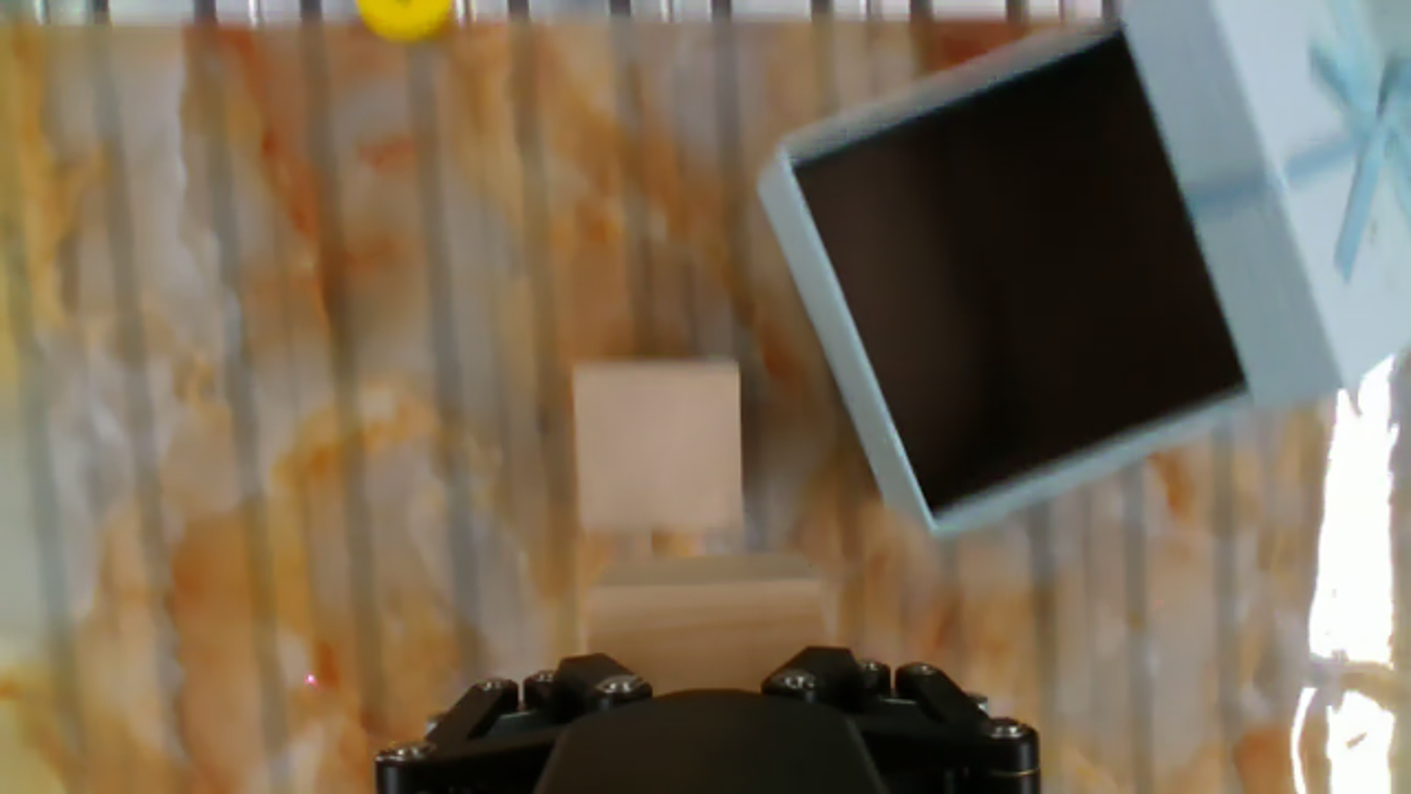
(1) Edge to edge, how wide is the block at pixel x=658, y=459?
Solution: 57 mm
